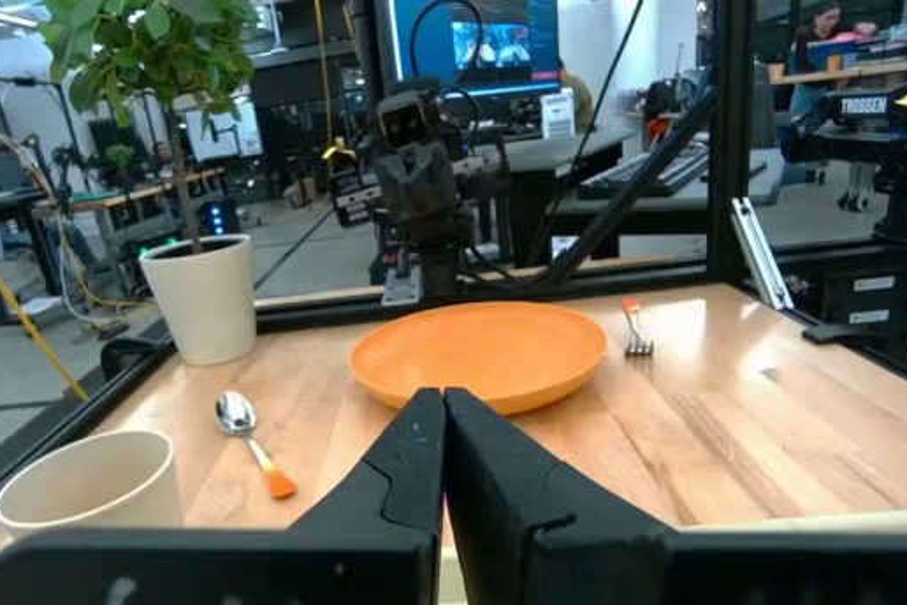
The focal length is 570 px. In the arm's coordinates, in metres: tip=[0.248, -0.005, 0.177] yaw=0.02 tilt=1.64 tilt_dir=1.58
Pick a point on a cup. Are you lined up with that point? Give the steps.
Cup: at (99, 484)
Where the gripper would land if it went straight down: below the image
Offset right in the image ≈ -0.188 m
Offset up in the image ≈ 0.178 m
Image right, in the arm's axes = (cos(yaw), sin(yaw)) = (cos(0.02), sin(0.02)) = (1.000, 0.020)
Image up, in the arm's axes = (-sin(yaw), cos(yaw)) = (-0.020, 1.000)
Move = offset right × image right + offset up × image up = -0.188 × (1.000, 0.020) + 0.178 × (-0.020, 1.000) = (-0.192, 0.174) m
Goal = tip + move = (0.248, -0.005) + (-0.192, 0.174) = (0.056, 0.169) m
Length of the move = √((-0.192)² + 0.174²) = 0.259 m
Lined up (within 0.02 m)? 0.259 ≥ 0.02, so no
